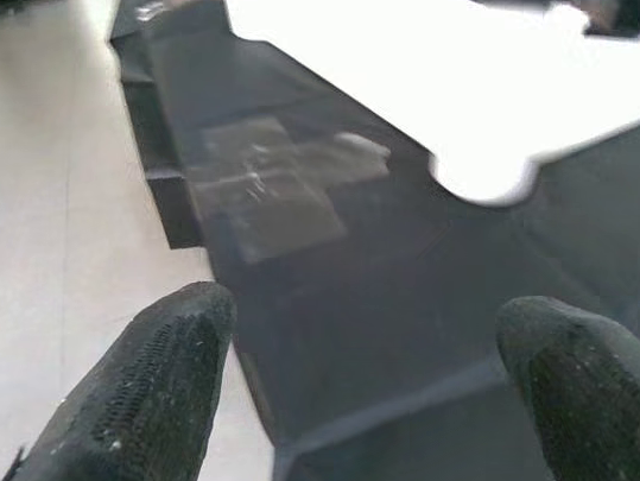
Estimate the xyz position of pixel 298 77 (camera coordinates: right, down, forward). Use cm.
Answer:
(-1.7, -13.0, 38.0)

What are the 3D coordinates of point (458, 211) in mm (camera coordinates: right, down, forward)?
(71, -14, 241)

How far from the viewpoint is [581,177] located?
257 millimetres

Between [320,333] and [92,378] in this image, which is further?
[320,333]

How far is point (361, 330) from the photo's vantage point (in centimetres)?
19.3

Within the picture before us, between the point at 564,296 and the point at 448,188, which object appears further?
the point at 448,188

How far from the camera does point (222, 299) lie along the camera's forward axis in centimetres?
9.7

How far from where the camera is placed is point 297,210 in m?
0.25

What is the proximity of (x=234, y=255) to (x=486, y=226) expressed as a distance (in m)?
0.12

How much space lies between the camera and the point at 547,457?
0.08 meters

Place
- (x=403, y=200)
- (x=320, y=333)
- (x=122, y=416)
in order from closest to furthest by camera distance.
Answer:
(x=122, y=416) < (x=320, y=333) < (x=403, y=200)

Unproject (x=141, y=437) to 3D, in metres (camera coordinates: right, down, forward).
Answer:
(-0.023, 0.026, 0.062)

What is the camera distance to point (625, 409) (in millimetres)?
63

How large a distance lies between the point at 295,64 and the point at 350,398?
1.015 ft

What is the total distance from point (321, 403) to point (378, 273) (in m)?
0.07

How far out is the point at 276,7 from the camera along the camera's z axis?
0.43m

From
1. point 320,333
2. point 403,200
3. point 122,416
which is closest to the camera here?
point 122,416

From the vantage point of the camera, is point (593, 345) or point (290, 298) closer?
point (593, 345)

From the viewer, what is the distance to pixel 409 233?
0.767ft

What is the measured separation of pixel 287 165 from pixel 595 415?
238mm

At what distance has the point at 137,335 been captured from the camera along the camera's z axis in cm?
7.6

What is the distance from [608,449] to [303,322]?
0.14 metres

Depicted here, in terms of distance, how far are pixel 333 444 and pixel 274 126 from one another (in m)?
0.22
